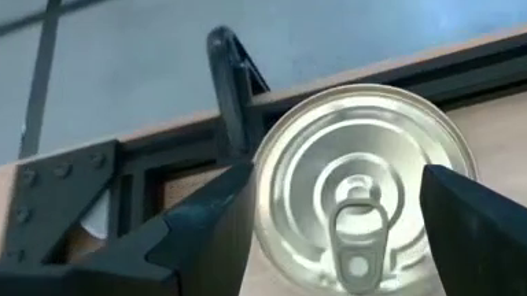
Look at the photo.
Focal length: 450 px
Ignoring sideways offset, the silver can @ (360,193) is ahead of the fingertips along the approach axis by 4.5 cm.
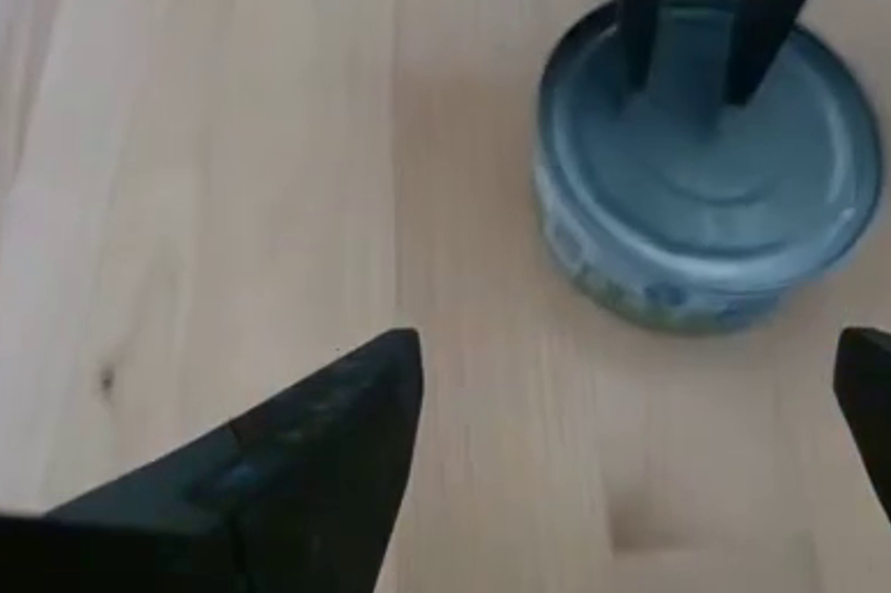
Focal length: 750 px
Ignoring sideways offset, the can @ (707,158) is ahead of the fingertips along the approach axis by 7.5 cm.
